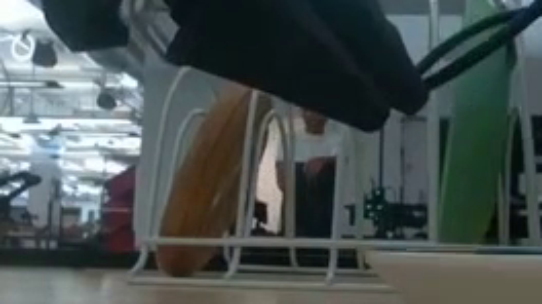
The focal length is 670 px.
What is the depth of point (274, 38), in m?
0.24
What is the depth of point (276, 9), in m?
0.23
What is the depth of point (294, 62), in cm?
24.3
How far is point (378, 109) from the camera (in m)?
0.24
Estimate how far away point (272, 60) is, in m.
0.25
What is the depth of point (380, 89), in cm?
28.0
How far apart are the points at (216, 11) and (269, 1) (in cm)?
1.9
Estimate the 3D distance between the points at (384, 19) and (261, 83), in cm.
6.7
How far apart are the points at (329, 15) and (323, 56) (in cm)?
5.9
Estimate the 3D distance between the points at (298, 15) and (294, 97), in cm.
3.1
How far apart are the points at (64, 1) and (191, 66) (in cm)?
5.7
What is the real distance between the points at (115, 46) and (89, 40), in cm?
2.2
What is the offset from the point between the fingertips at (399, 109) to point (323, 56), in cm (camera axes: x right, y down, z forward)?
-3.0, -1.7, -2.2
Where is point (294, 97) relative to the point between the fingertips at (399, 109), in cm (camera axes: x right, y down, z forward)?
-4.0, -0.4, -1.0
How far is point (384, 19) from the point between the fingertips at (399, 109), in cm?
4.7
